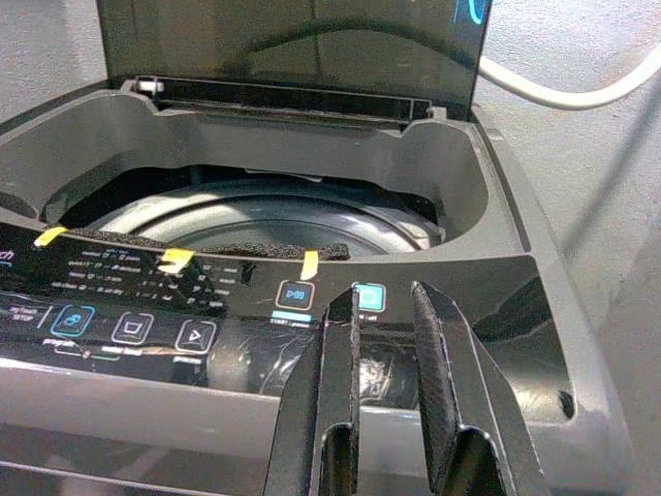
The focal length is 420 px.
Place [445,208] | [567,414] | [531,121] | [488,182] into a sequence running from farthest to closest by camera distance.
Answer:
1. [531,121]
2. [445,208]
3. [488,182]
4. [567,414]

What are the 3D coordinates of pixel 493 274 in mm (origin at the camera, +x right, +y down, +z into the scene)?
(89, 15, 230)

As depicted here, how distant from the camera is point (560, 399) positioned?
16.5 centimetres

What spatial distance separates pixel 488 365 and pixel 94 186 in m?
0.482

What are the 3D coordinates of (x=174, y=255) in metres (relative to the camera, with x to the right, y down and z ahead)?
(-0.085, 0.005, 0.228)

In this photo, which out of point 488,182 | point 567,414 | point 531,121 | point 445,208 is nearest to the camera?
point 567,414

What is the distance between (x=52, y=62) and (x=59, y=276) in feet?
1.866

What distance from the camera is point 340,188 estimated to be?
0.552m

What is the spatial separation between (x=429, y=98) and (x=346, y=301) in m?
0.437

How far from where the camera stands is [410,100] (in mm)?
479

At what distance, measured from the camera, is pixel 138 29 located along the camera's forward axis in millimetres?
462

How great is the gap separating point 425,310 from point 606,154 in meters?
0.687

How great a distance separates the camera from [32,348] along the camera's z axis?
0.591 feet

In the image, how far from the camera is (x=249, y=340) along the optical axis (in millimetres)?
196

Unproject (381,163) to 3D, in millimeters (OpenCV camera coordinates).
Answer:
(59, -98, 493)

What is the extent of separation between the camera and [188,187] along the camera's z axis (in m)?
0.552

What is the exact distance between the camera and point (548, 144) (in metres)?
0.631

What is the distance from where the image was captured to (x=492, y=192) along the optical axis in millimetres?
323

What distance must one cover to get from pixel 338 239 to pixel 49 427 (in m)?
0.397

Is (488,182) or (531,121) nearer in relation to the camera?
(488,182)

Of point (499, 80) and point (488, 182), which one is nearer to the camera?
point (488, 182)

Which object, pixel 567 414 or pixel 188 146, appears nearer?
pixel 567 414

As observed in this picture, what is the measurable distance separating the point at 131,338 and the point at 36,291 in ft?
0.197
